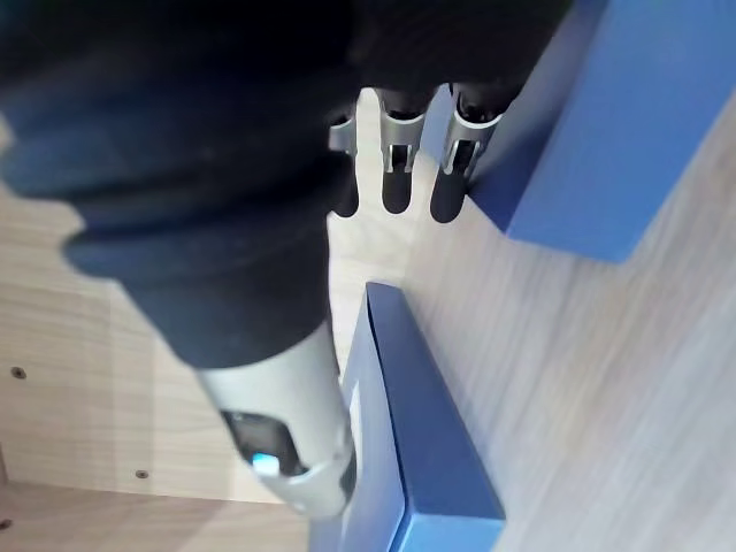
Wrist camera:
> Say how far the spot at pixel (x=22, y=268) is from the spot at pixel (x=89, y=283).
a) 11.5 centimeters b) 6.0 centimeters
b)
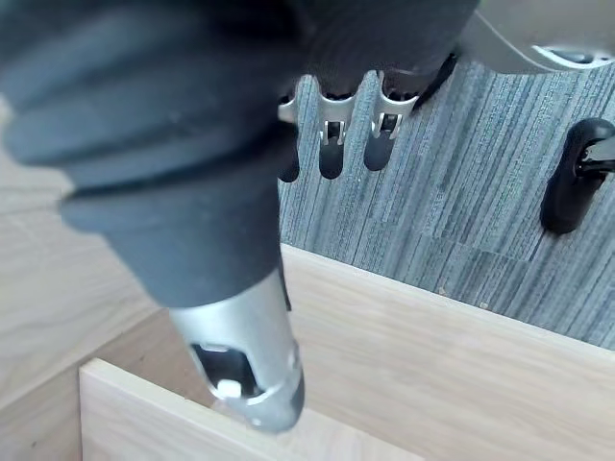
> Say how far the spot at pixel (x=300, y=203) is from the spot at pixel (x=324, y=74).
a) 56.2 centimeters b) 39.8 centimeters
a)
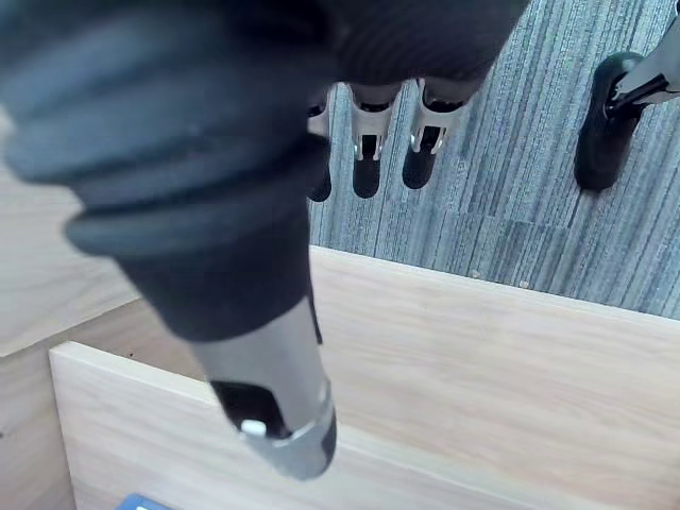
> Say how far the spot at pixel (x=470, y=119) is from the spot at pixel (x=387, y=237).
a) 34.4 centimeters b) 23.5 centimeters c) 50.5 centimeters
b)
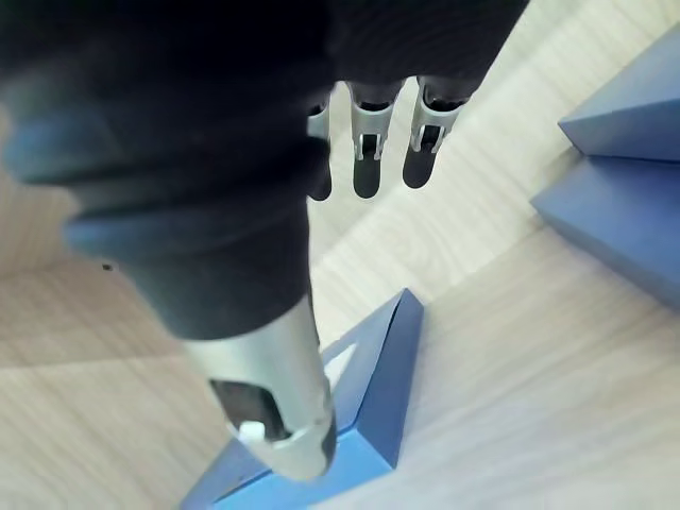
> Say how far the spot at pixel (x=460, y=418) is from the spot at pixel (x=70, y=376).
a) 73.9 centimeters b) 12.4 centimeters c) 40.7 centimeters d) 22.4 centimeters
c)
